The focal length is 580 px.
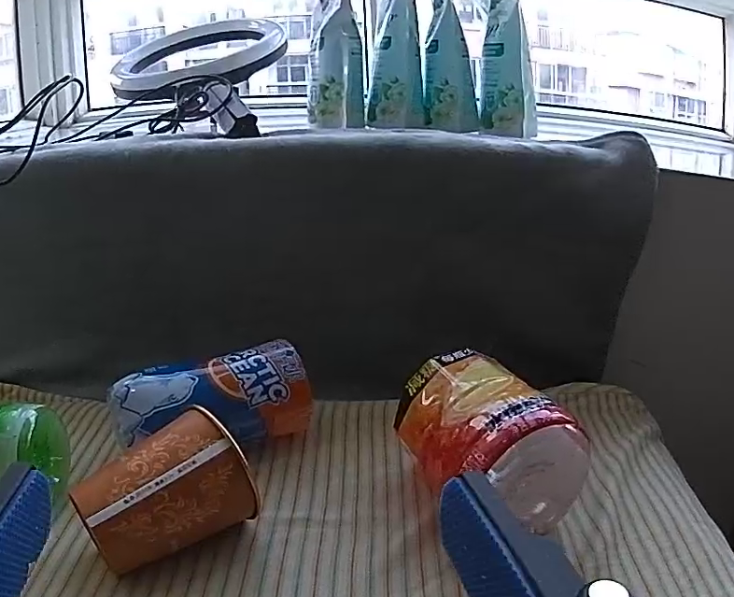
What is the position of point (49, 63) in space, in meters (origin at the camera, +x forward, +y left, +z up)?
(1.043, 0.662, 0.528)

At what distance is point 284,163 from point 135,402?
0.693 ft

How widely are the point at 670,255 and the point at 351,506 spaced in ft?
1.143

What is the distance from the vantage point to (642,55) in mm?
1147

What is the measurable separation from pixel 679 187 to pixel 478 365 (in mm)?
272

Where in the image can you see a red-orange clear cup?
(494,436)

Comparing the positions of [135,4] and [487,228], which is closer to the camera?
[487,228]

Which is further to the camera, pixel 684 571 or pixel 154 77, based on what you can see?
pixel 154 77

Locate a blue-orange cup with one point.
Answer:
(215,391)

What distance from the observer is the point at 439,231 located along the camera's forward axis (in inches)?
17.53

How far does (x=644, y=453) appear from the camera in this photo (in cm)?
36.2

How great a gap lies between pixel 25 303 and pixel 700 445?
2.243ft

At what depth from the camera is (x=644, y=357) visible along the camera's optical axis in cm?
49.2

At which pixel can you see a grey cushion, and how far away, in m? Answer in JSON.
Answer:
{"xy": [237, 254], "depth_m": 0.442}

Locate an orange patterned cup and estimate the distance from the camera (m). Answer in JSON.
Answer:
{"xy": [166, 500], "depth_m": 0.254}

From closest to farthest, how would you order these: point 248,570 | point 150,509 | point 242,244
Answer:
point 150,509 < point 248,570 < point 242,244

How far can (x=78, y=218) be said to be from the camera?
42.2 cm

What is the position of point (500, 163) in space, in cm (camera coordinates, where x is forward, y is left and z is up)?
(43.2, -10.6, 10.3)

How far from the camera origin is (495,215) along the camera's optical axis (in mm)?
443

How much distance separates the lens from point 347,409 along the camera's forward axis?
425 mm

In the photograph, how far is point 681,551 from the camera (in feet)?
0.899

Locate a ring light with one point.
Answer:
(200, 53)
